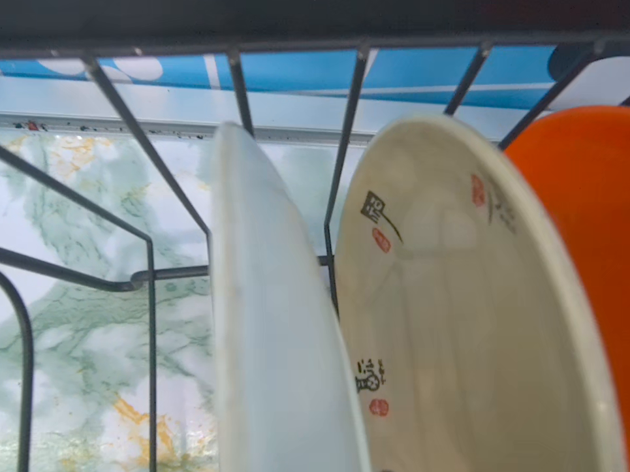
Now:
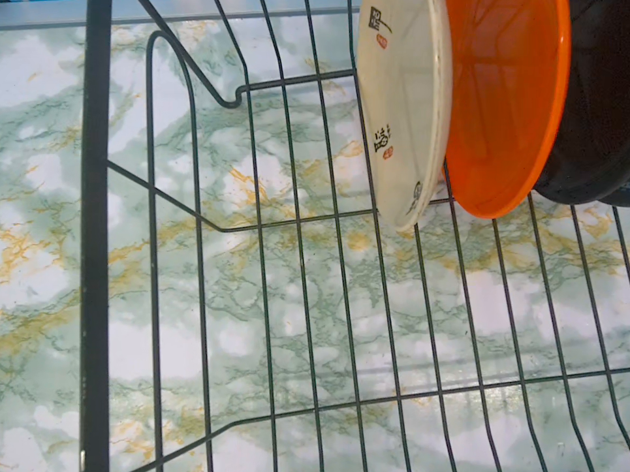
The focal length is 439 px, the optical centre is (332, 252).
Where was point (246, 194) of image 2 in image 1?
[139, 446]
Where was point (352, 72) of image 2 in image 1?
[322, 248]
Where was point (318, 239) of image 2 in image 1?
out of view
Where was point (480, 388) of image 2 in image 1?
out of view
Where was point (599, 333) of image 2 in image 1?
out of view
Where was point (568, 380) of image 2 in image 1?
out of view
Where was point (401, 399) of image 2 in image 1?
out of view
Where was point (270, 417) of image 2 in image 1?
out of view
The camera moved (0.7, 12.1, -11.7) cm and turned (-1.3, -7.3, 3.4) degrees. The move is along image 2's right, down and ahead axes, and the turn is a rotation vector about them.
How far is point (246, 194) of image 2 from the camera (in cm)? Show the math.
Same point in image 1: (139, 446)
Lens distortion: small, but non-square pixels can throw off triangulation
Depth ≈ 32.3 cm
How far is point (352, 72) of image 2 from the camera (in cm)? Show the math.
Same point in image 1: (322, 248)
Lens distortion: small, but non-square pixels can throw off triangulation
Depth ≈ 33.5 cm
